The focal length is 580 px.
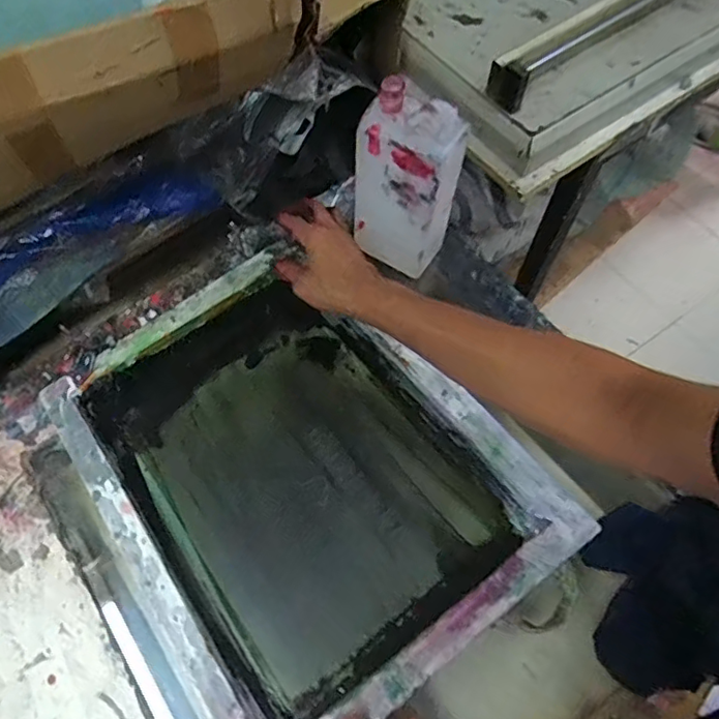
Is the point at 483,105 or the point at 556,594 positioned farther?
the point at 483,105

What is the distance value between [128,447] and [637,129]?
84.1 centimetres

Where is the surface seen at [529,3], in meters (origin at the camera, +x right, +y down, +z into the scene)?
(0.249, -0.530, 0.922)

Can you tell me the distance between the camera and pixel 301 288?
57.5 cm

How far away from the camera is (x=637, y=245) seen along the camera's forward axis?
1623mm

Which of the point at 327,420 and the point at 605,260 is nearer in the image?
the point at 327,420

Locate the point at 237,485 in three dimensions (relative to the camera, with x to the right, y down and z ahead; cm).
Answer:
(-12.5, 12.9, 58.1)

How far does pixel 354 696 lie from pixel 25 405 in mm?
467

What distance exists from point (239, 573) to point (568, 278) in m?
1.252

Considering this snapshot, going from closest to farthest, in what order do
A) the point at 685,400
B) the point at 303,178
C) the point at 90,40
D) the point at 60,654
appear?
the point at 685,400 < the point at 90,40 < the point at 60,654 < the point at 303,178

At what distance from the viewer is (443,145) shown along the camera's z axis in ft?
1.840

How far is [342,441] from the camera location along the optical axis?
0.599 m

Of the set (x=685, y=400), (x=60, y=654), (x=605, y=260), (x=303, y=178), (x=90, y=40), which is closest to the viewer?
(x=685, y=400)

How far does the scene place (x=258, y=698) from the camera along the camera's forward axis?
0.482 metres

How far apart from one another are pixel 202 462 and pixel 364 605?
21.6 cm

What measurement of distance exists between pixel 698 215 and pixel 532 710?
1.566 meters

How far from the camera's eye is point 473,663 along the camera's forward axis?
558 millimetres

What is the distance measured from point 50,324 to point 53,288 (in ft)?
0.190

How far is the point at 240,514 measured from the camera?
1.857ft

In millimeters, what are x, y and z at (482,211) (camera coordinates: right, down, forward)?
(273, -332, 1367)

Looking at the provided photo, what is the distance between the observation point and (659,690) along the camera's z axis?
52.9 centimetres

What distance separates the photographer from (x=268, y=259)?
2.204 feet

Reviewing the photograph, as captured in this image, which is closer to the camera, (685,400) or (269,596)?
(685,400)
